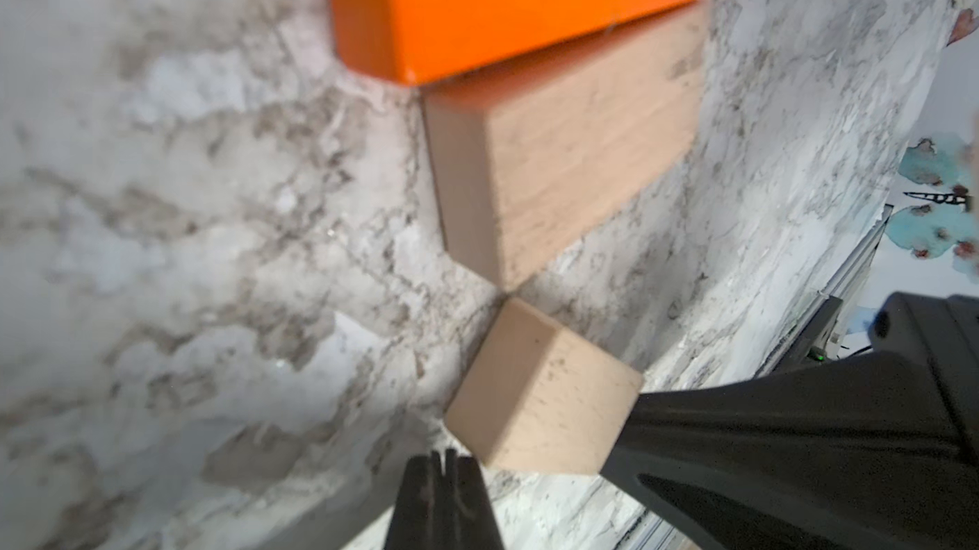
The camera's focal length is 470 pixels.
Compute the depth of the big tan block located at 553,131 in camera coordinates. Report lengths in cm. Around 7cm
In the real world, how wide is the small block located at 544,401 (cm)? Around 3cm
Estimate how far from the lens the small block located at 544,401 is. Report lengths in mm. Around 94mm
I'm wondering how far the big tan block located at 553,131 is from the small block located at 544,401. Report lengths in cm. Around 5cm
